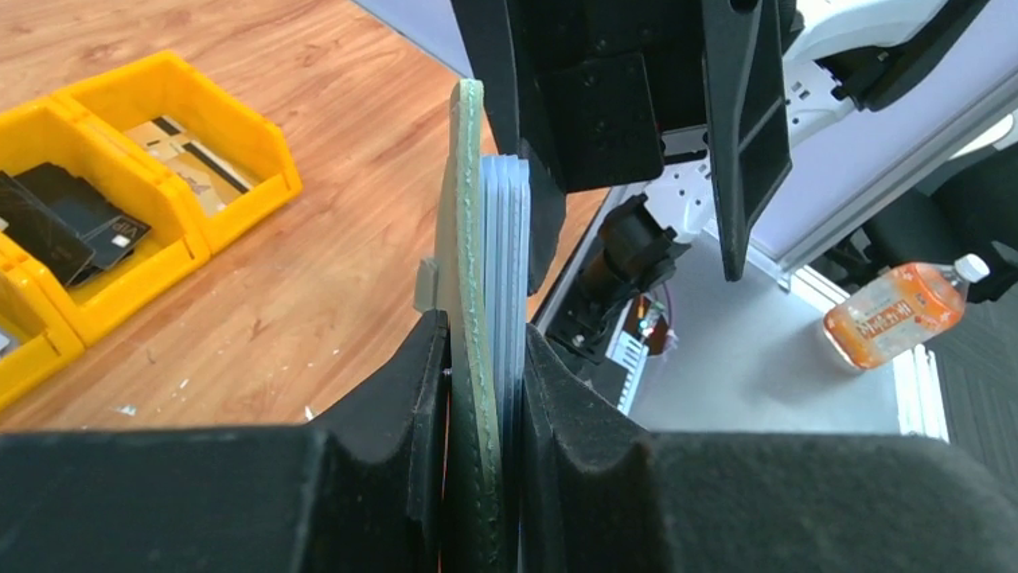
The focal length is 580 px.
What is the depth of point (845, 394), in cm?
78.7
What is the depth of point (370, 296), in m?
0.58
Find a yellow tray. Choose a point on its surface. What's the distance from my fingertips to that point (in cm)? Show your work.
Where the fingertips would meet: pixel (487, 328), depth ~ 14.9 cm
Yellow tray: pixel (158, 88), depth ~ 56.9 cm
Ahead = object depth - fingertip depth = 56.9 - 14.9 = 42.0 cm
Right of the fingertips ~ -32.8 cm
Down from the fingertips ~ -18.5 cm
Total distance = sqrt(ahead**2 + right**2 + down**2) = sqrt(42.0**2 + (-32.8)**2 + (-18.5)**2) = 56.4 cm
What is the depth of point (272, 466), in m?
0.04
